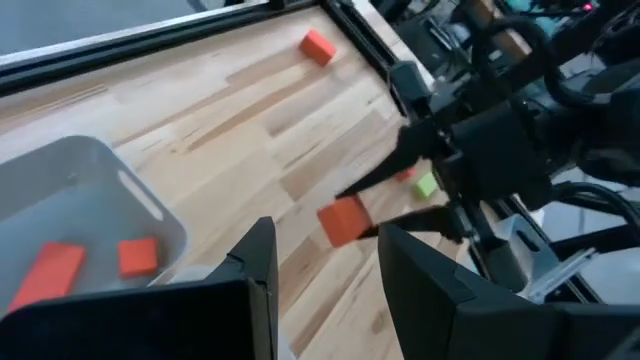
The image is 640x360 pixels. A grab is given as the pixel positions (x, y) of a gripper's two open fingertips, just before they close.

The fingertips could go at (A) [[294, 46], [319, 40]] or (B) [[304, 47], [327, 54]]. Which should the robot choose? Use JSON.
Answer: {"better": "A", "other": "too_narrow"}

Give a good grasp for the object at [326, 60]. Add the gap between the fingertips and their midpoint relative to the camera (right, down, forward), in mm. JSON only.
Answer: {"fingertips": [[295, 42], [333, 60]], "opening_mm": 81, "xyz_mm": [-13, -245, 603]}

